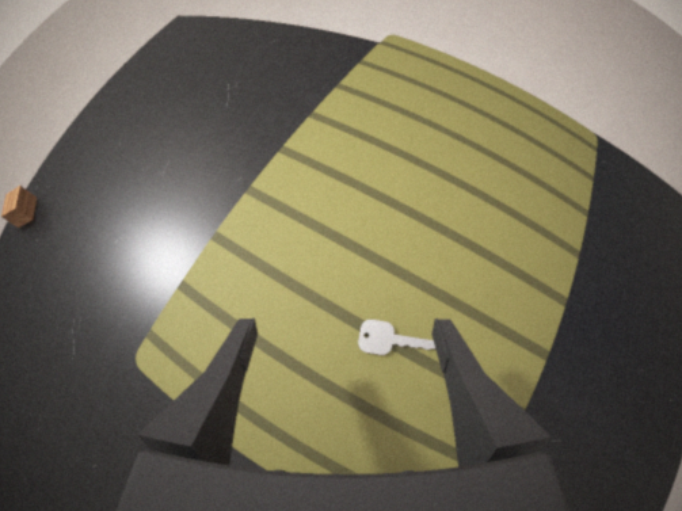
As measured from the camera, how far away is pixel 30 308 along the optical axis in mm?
227

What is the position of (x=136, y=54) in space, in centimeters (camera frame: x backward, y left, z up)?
(-34.4, 28.4, 27.9)

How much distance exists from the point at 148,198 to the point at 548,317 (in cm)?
34.4

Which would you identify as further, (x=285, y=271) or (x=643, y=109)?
(x=643, y=109)

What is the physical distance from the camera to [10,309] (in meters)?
0.226

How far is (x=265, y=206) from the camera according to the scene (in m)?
0.251

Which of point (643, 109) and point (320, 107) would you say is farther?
point (643, 109)

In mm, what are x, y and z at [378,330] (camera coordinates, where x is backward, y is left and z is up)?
(-214, -25, -49)

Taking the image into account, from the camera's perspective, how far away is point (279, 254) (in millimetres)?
237

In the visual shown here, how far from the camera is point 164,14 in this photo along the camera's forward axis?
1.584m

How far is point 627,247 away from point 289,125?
13.21 inches

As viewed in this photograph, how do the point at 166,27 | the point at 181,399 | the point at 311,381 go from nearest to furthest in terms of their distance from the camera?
the point at 181,399 → the point at 311,381 → the point at 166,27

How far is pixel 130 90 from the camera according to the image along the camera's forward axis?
0.316 meters

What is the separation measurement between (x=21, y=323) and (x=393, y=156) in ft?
1.302

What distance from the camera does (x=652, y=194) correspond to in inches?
9.94

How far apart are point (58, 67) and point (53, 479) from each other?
273.1cm

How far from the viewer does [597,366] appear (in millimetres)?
200
